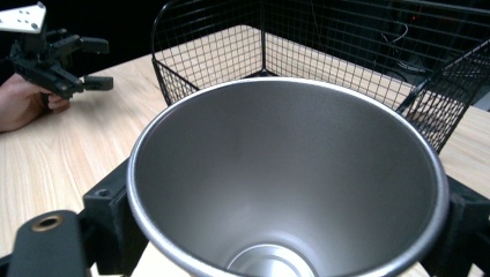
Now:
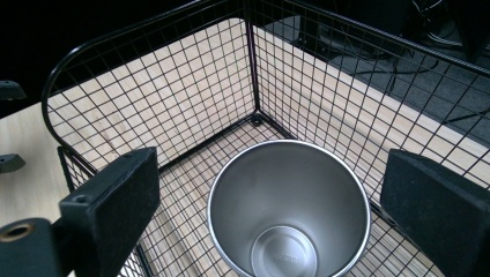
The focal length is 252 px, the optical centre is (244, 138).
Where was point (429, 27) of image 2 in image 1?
[397, 56]
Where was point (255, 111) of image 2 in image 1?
[262, 69]
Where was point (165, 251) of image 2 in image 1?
hidden
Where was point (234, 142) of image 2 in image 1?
hidden
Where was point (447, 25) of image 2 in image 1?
[413, 57]
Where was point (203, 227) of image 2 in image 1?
hidden
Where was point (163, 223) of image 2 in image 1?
hidden
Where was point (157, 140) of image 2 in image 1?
hidden
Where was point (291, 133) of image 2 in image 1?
hidden
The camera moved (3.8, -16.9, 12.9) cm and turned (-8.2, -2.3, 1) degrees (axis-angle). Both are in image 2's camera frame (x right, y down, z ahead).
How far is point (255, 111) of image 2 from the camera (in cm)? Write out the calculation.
Same point in image 1: (262, 69)
Lens distortion: small
Corrected for the turn = (262, 69) rotated by (8.2, 2.3, -1) degrees = (272, 28)
Parallax in y = 28 - 111 = -83 px
Pixels from centre = 28 - 138 = -110 px
Depth = (focal length * move down - pixels from centre * move ahead) / parallax = (252 * (-16.9) - (-110) * 12.9) / (-83) = (-4258.8 - (-1419)) / (-83) = -2839.8 / (-83) = 34.2 cm
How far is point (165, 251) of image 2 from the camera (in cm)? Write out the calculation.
Same point in image 1: hidden, so can't triangulate
Depth by eye: about 24.0 cm
